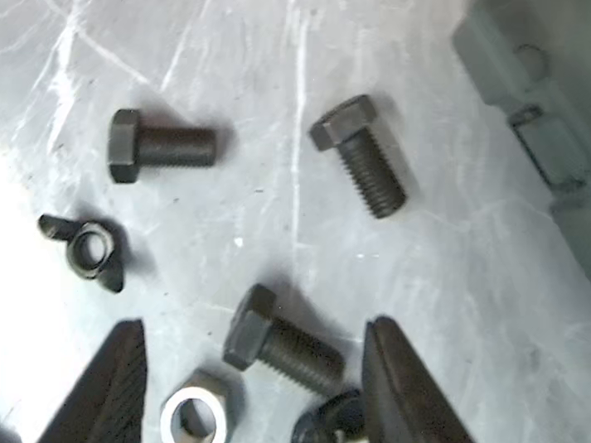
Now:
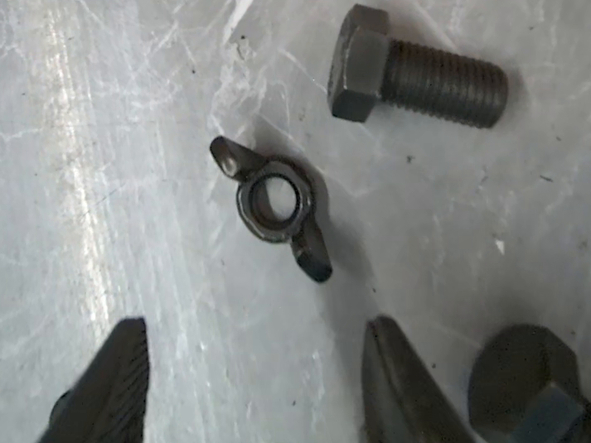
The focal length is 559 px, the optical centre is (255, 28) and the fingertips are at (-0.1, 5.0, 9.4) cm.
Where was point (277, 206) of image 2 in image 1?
[94, 254]
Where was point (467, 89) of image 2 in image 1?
[188, 147]
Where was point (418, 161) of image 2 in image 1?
[181, 200]
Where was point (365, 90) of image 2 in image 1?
[123, 162]
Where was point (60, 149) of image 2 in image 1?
out of view
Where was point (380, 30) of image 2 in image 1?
[130, 122]
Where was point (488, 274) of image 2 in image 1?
[234, 262]
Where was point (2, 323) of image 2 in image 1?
out of view
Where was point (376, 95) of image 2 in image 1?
[131, 163]
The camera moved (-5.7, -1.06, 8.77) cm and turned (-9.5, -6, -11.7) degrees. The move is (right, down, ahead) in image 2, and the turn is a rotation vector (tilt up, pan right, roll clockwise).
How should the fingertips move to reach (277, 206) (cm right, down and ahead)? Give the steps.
Same point in image 1: (94, 254)
Lens distortion: small
Without the rotation = (94, 254) rotated by (9.5, 6, 11.7) degrees = (131, 120)
Shift in x = 131 − 277 = -146 px
Pixels from centre = 131 − 255 = -124 px
Depth = (focal length × move right − pixels from centre × move ahead) / shift = (559 × (-5.7) − (-124) × 8.77) / (-146) = (-3186.3 − (-1087.48)) / (-146) = -2098.82 / (-146) = 14.4 cm
Right of the camera ≈ 0.6 cm
Down from the camera ≈ 4.3 cm
Offset = (right, down, depth) − fingertips = (0.6, 4.3, 14.4) − (-0.1, 5.0, 9.4) = (0.7, -0.7, 5.0) cm
Between the fingers? no
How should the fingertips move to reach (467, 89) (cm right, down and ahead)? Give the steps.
Same point in image 1: (188, 147)
Lens distortion: small
Without the rotation = (188, 147) rotated by (9.5, 6, 11.7) degrees = (235, 43)
Shift in x = 235 − 467 = -232 px
Pixels from centre = 235 − 255 = -20 px
Depth = (focal length × move right − pixels from centre × move ahead) / shift = (559 × (-5.7) − (-20) × 8.77) / (-232) = (-3186.3 − (-175.4)) / (-232) = -3010.9 / (-232) = 13.0 cm
Right of the camera = (x − centre x) × depth / focal length = (467 − 255) × 13.0 / 559 = 4.9 cm
Down from the camera = (y − centre y) × depth / focal length = (89 − 28) × 13.0 / 559 = 1.4 cm
Offset = (right, down, depth) − fingertips = (4.9, 1.4, 13.0) − (-0.1, 5.0, 9.4) = (5.0, -3.6, 3.6) cm
Between the fingers? no
